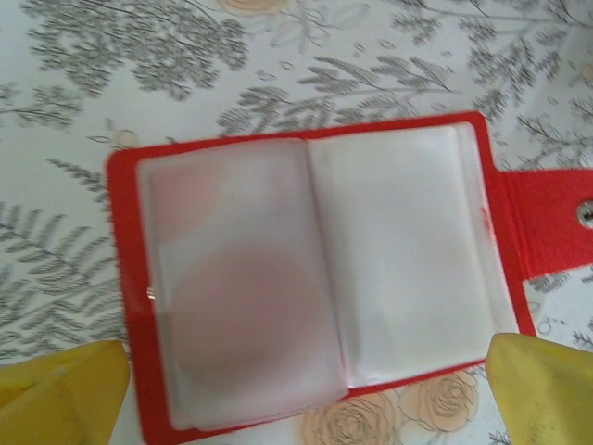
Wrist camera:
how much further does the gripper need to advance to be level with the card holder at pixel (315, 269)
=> Around 1.9 inches.
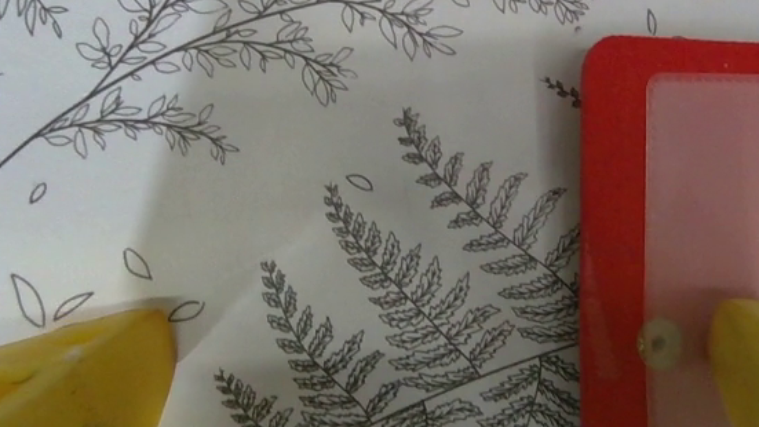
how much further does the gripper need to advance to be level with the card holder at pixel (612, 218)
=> Around 0.5 inches.
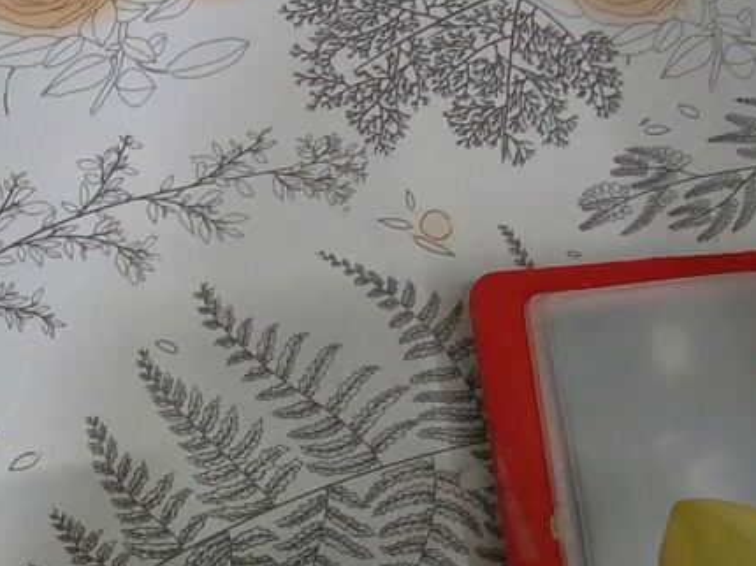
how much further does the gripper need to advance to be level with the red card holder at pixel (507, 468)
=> Around 1.7 inches.
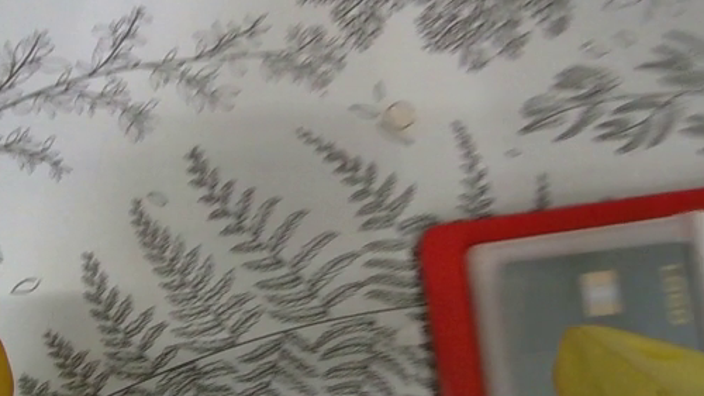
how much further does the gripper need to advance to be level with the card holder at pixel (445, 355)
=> Around 1.4 inches.
